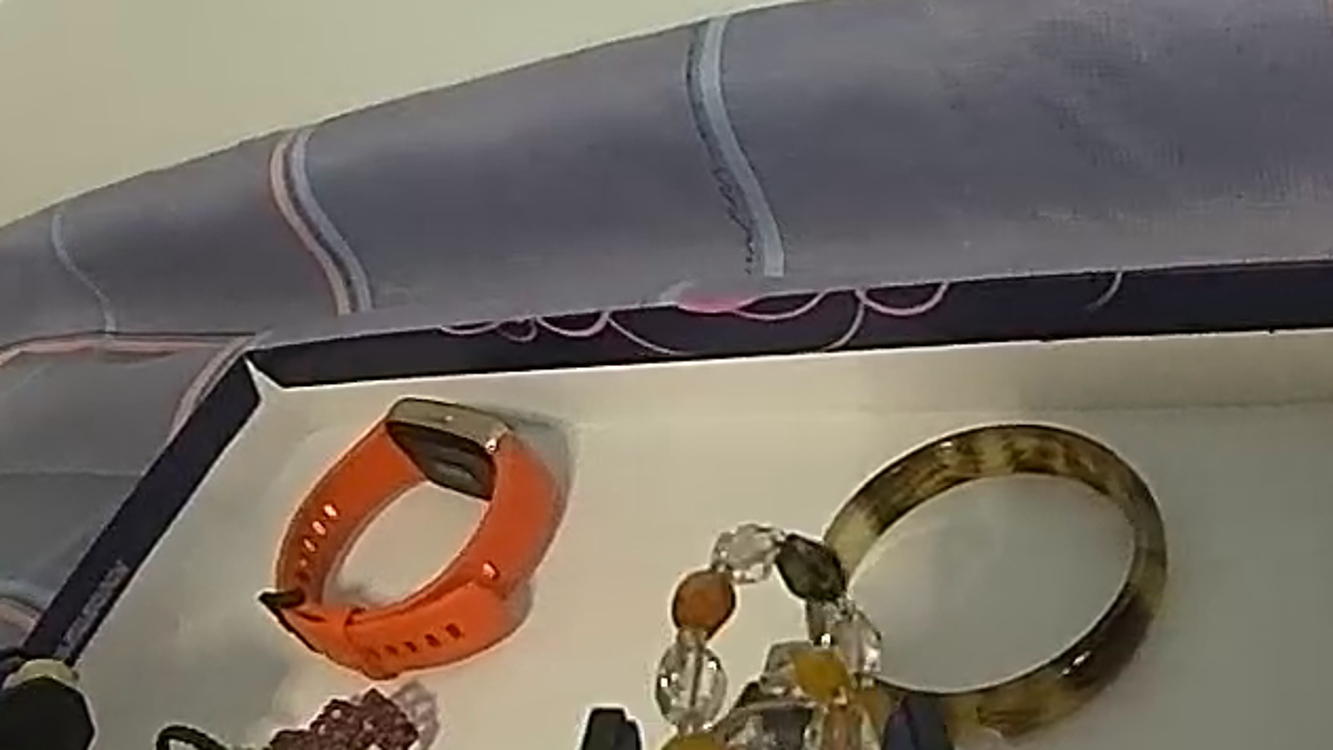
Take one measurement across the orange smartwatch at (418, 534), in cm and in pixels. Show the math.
Physical size ≈ 6.1 cm
Opposite edges: (362, 672), (470, 409)
Size in the image = sqrt((470 - 362)^2 + (672 - 409)^2) = 284 px
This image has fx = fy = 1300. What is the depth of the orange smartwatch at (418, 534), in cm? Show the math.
Depth = focal length * physical size / size in the image = 1300 * 6.1 / 284 = 27.9 cm
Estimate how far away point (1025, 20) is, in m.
0.283
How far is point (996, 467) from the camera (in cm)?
23.2
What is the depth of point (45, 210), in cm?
50.9
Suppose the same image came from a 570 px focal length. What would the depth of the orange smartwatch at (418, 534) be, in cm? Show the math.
Depth = focal length * physical size / size in the image = 570 * 6.1 / 284 = 12.2 cm
